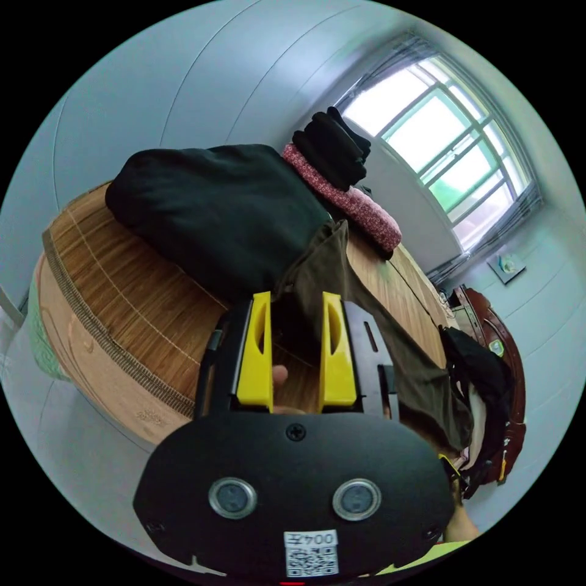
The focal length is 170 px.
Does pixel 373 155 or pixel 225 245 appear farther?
pixel 373 155

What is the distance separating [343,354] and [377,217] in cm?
63.5

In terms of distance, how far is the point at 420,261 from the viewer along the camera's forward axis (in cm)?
199.6

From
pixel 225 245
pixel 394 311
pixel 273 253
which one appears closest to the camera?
pixel 225 245

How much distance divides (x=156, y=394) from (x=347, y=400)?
0.142 m

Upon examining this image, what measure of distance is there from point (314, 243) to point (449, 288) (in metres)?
2.743

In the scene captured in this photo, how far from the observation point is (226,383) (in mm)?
64

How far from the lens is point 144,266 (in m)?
0.132

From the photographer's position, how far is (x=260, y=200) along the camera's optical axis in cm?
21.4

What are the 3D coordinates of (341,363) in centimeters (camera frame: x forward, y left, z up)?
(7.4, -2.2, -3.0)

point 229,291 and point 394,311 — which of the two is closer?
point 229,291

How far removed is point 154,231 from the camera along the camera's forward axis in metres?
0.117

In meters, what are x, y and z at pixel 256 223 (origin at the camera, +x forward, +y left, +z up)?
(0.191, 0.045, 0.088)

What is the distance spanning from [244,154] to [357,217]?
1.504 ft

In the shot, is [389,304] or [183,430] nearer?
[183,430]

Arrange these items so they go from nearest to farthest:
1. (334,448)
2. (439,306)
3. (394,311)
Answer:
(334,448) < (394,311) < (439,306)

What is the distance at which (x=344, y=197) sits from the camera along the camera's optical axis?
1.702 ft

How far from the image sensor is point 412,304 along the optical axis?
0.638 meters

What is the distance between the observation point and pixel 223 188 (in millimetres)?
176

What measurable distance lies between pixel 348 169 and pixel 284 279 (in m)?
0.519

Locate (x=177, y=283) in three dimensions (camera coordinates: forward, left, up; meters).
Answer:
(0.153, 0.120, 0.015)

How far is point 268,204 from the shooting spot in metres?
0.219

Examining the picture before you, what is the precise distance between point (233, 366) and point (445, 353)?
3.706ft
